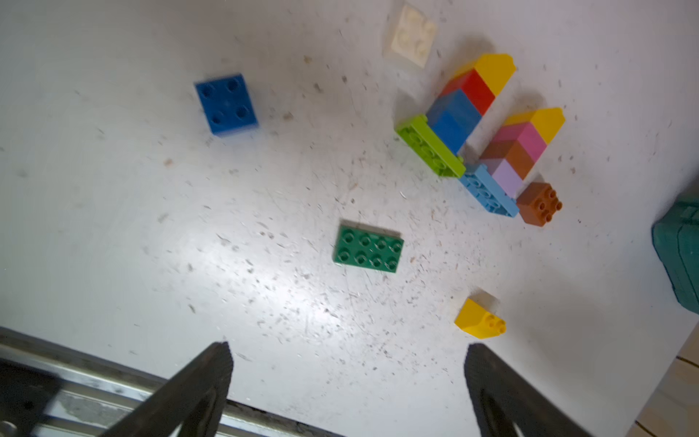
Operator: If this photo were printed on thin paper and held up to a light, would the brown brick near (x=538, y=204) look to the left or right of the long green brick near (x=368, y=248) when seen from the back?
(A) right
(B) left
Robot: B
Operator: Which half of the photo should I crop off to keep the brown brick near (x=538, y=204), left or right?
(A) left
(B) right
Robot: A
